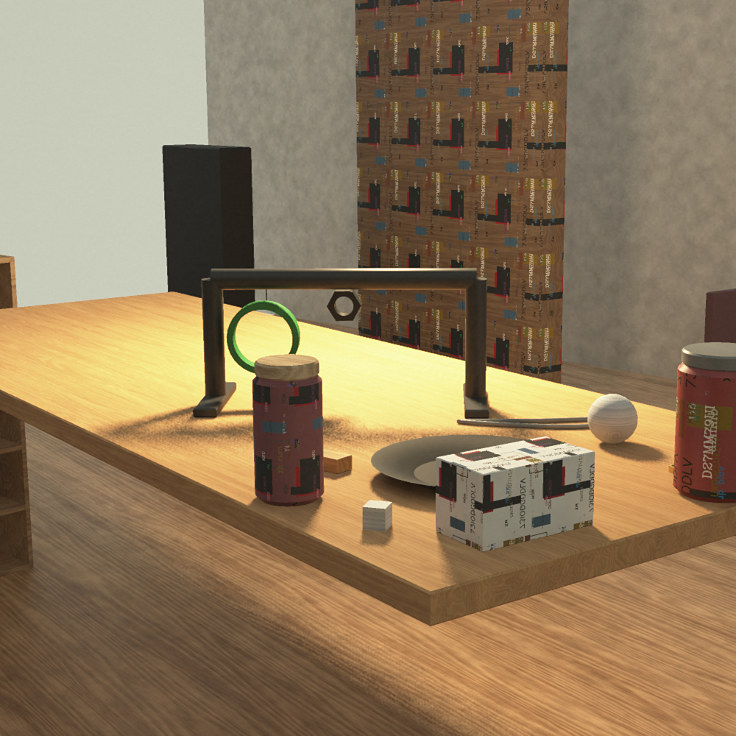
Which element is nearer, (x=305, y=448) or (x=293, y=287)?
(x=305, y=448)

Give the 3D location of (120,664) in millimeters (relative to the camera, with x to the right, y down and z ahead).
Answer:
(-467, 559, 2506)

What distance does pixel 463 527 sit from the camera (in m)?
1.181

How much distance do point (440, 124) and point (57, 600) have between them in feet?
5.629

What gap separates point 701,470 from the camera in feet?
4.236

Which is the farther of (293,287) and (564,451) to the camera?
(293,287)

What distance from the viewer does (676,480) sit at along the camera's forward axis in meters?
1.322

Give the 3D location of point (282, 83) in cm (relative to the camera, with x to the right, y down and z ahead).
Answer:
(-40.4, -133.9, 625.3)

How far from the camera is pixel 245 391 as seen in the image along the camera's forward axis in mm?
1806

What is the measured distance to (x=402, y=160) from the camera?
3892 mm

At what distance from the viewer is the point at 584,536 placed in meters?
1.200

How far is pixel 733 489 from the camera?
1.287 meters

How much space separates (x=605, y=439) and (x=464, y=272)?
0.994ft

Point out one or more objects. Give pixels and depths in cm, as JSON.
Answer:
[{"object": "ball", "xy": [612, 419], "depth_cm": 149.0}]

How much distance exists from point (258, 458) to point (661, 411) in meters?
0.610

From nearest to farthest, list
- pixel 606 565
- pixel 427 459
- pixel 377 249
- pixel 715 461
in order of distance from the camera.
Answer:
pixel 606 565, pixel 715 461, pixel 427 459, pixel 377 249

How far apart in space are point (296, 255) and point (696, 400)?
16.910 feet

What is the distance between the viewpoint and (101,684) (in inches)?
95.23
